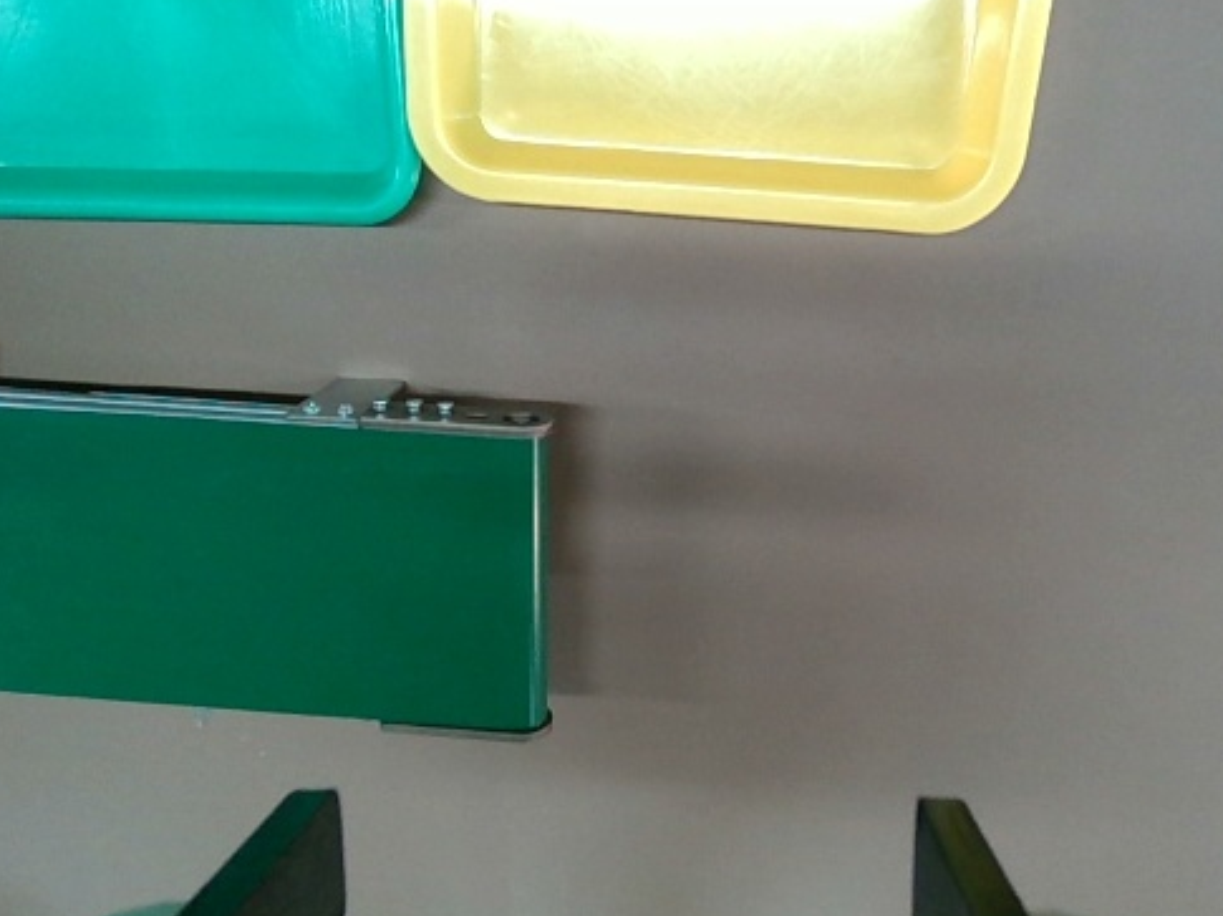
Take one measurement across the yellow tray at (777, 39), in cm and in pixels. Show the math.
True size: about 26.6 cm
Edge pixels: (407, 44), (1042, 44)
Size in the image = 1042 - 407 = 635 px
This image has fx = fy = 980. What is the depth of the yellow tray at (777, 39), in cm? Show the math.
Depth = focal length * true size / size in the image = 980 * 26.6 / 635 = 41.1 cm
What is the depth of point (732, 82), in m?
0.432
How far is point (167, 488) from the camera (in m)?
0.436
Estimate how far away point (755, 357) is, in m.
0.475
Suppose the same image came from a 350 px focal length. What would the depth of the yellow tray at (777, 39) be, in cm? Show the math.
Depth = focal length * true size / size in the image = 350 * 26.6 / 635 = 14.7 cm
